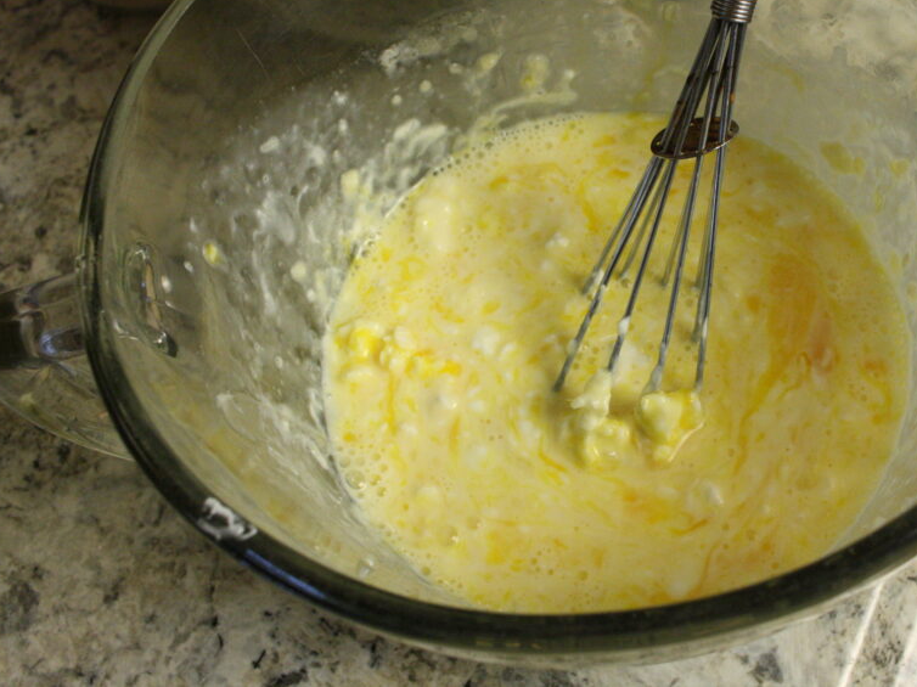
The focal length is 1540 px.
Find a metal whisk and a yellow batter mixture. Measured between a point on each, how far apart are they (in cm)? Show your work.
Metal whisk: at (678, 150), depth ~ 40.2 cm
Yellow batter mixture: at (594, 448), depth ~ 39.7 cm
Offset in the image plane ~ 8.1 cm
Depth offset = 40.2 - 39.7 = 0.5 cm
Total distance = sqrt(offset in the image plane**2 + depth offset**2) = sqrt(8.1**2 + 0.5**2) = 8.1 cm
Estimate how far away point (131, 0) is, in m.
0.49
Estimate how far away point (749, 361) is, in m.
0.42
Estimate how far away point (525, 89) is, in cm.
47.3
